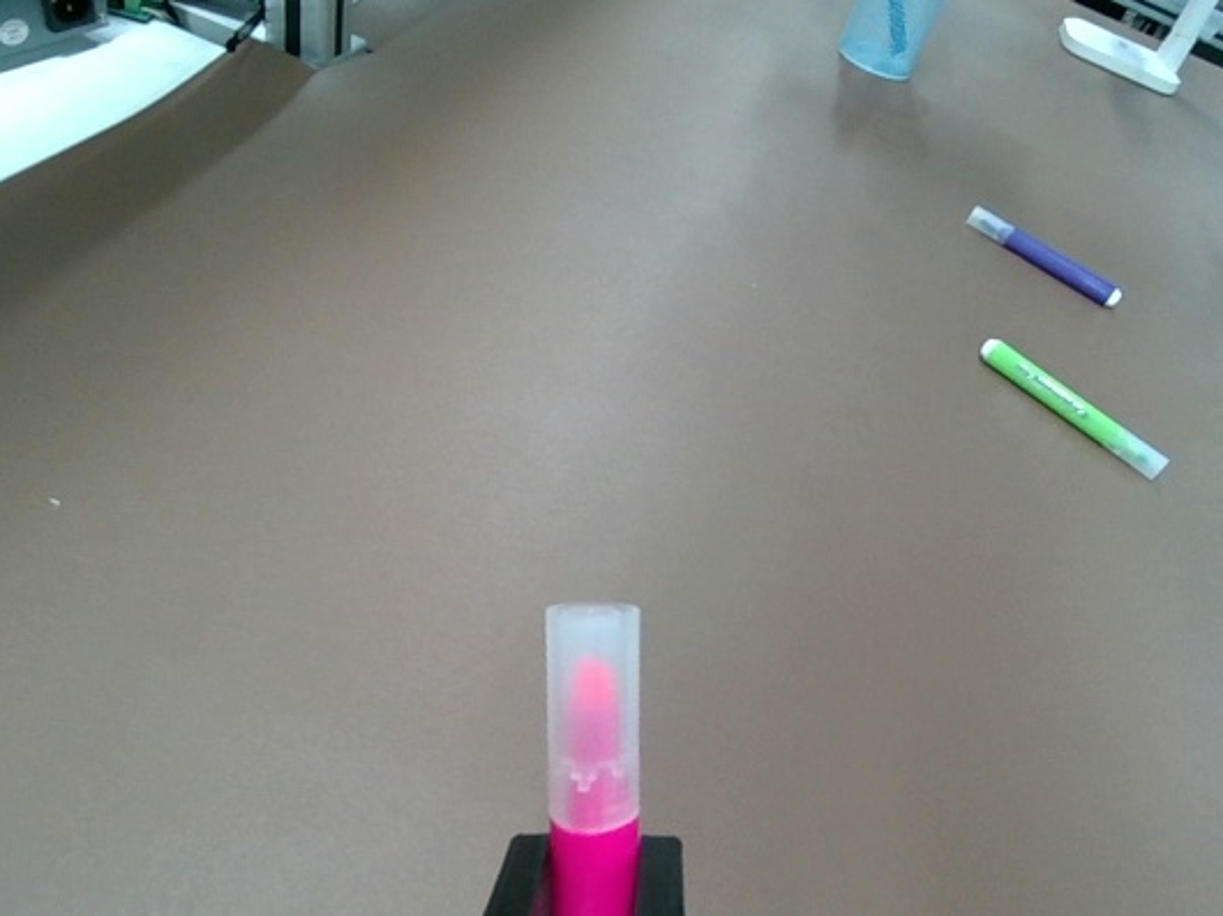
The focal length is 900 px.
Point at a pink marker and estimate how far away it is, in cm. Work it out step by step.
Location: (591, 635)
Edge pixels: (552, 850), (638, 850)
Apparent span = 638 - 552 = 86 px
Physical span: about 1.4 cm
Depth = focal length * physical span / apparent span = 900 * 1.4 / 86 = 14.7 cm
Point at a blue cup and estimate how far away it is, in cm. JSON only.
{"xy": [889, 24], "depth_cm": 85.5}
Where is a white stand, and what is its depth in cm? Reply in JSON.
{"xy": [1111, 51], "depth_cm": 112.6}
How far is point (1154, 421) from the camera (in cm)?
59.1
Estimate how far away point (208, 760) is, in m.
0.275
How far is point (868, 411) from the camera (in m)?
0.502
